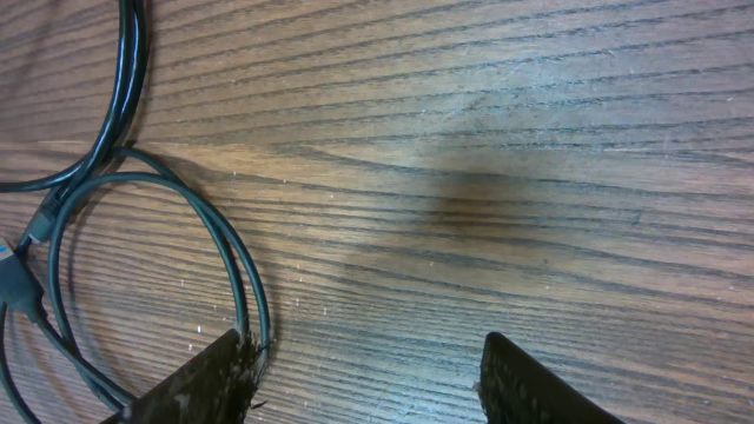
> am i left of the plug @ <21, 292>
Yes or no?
No.
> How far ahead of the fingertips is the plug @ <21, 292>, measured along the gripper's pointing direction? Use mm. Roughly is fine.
Approximately 89mm.
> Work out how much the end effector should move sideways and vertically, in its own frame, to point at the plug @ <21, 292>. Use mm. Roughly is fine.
Left 184mm and down 50mm.
